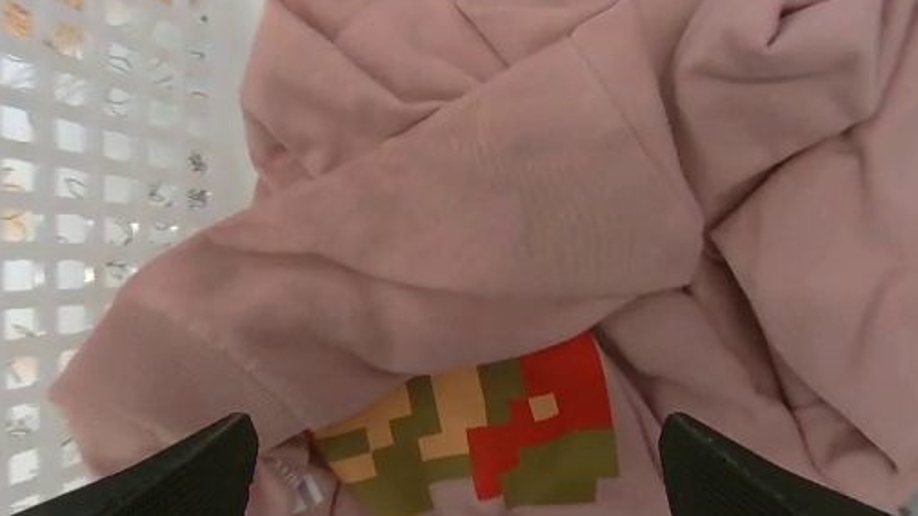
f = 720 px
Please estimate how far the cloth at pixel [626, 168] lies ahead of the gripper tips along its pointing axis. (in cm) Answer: 4.8 centimeters
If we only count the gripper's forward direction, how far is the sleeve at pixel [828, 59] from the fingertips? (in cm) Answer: 5.8 centimeters
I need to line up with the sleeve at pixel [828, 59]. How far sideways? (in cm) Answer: 7.7 centimeters right
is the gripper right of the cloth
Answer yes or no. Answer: no
